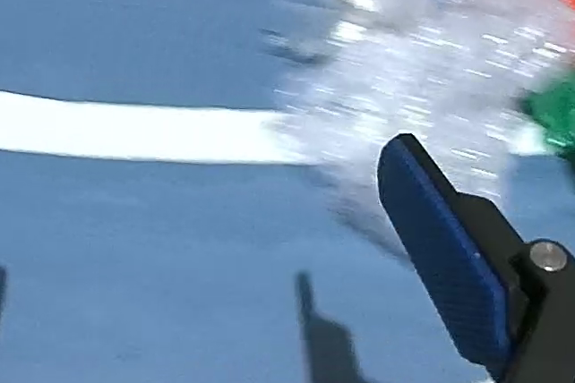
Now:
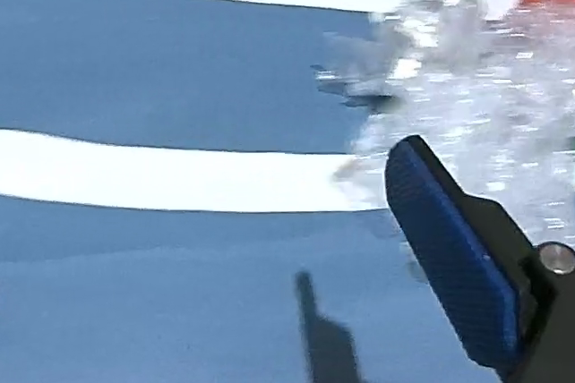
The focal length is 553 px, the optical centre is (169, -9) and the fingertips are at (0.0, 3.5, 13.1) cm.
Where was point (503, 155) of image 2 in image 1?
[439, 113]
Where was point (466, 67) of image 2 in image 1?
[407, 31]
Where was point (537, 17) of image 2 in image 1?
out of view
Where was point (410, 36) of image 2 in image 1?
[354, 2]
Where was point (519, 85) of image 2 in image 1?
[455, 46]
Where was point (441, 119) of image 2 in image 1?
[380, 78]
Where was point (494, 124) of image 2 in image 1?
[433, 85]
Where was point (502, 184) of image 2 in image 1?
[430, 139]
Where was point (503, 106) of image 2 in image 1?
[436, 66]
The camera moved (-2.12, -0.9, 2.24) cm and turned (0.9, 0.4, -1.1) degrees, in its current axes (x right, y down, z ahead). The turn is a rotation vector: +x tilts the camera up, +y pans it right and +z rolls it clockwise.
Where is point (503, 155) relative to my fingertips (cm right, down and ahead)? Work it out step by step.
Match in image 1: (439, 113)
Lens distortion: too large to triangulate
Depth by eye ~ 16.4 cm
Right of the camera ~ 11.9 cm
Down from the camera ~ 5.8 cm
From the fingertips = (right, down, depth) - fingertips = (11.9, 5.8, 16.4) - (0.0, 3.5, 13.1) = (11.9, 2.3, 3.3) cm
Between the fingers? no
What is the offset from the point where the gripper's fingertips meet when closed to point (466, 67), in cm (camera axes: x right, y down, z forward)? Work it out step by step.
Match in image 1: (407, 31)
Lens distortion: too large to triangulate
Depth by eye ~ 21.3 cm
Right of the camera ~ 12.9 cm
Down from the camera ~ 3.3 cm
From the fingertips = (right, down, depth) - fingertips = (12.9, 3.3, 21.3) - (0.0, 3.5, 13.1) = (12.9, -0.2, 8.2) cm
Between the fingers? no
